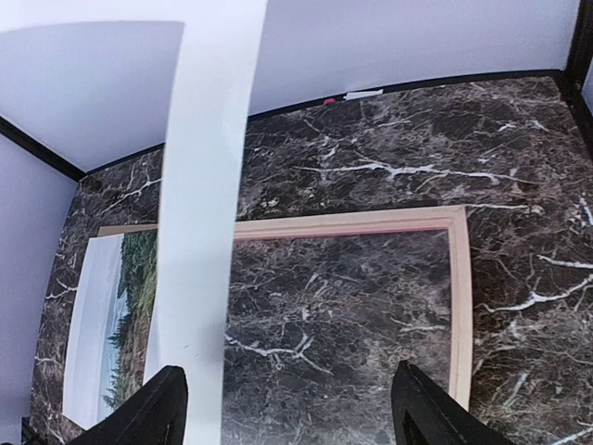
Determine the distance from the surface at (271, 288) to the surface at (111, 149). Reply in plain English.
Straight-line distance, the surface at (271, 288) to the surface at (111, 149): 580 mm.
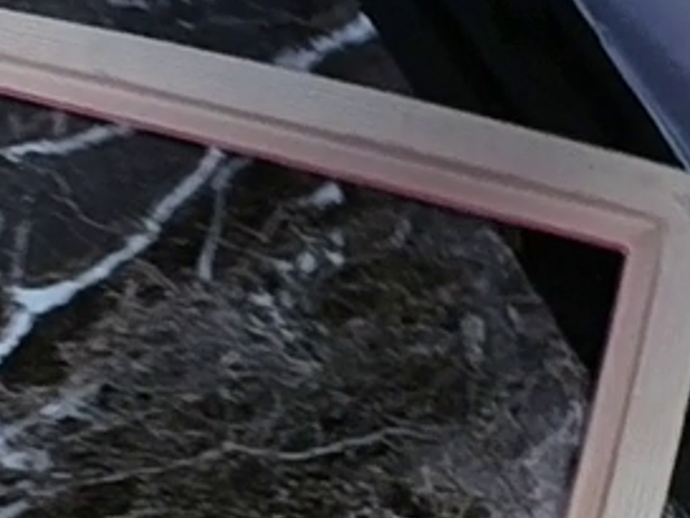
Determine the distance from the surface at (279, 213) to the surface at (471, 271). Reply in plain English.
Straight-line distance, the surface at (279, 213) to the surface at (471, 271): 54 mm.
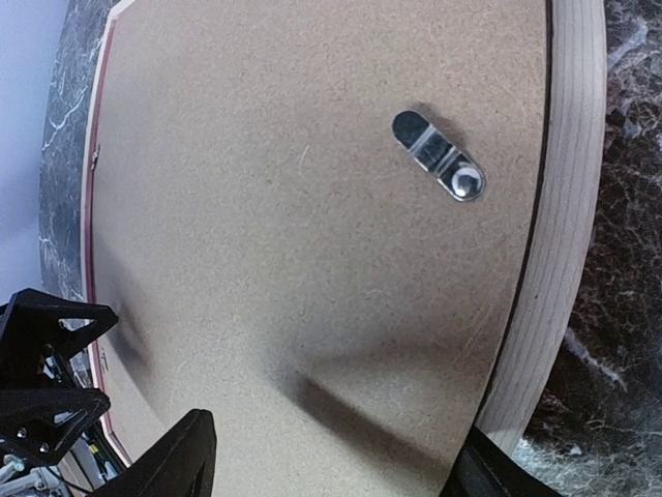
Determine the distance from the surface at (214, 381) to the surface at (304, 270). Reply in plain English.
Straight-line distance, the surface at (214, 381) to the surface at (304, 270): 76 mm.
